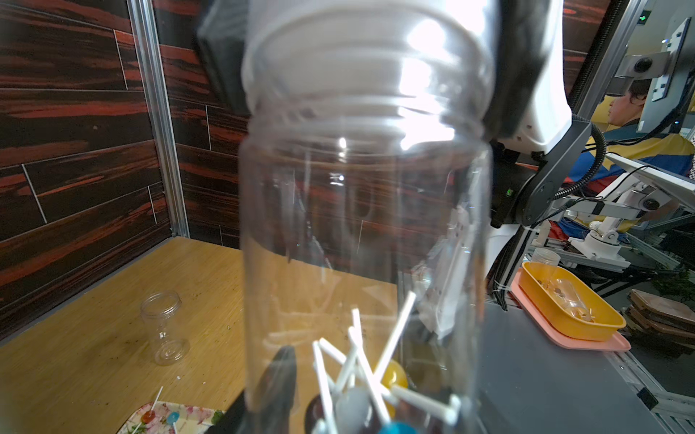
what depth is the surface at (x=386, y=295) at
Reply in plain English.
Answer:
It's 6.8 cm away.
What distance is the surface at (x=70, y=399) from the camera at? Reply in plain English.
Answer:
Maybe 37.0 cm.
Calculate the distance from the surface at (x=642, y=380) to the surface at (x=93, y=136). Reply in plain English.
Answer:
My estimate is 131.1 cm.
Along the viewing direction, how far away is the surface at (x=93, y=136)? Reply in plain English.
Answer:
The surface at (x=93, y=136) sits about 52.8 cm away.
If you stretched a string from the surface at (x=526, y=288) straight to the surface at (x=360, y=180), how long would it be? Reply in plain English.
Answer:
Around 83.5 cm, point to point.
From the camera, how far is the surface at (x=642, y=380)? Reply in plain English.
Answer:
About 53.9 cm.
I'm trying to tell which is farther from the camera, the surface at (x=526, y=288) or the surface at (x=360, y=180). Reply in plain English.
Answer:
The surface at (x=526, y=288).
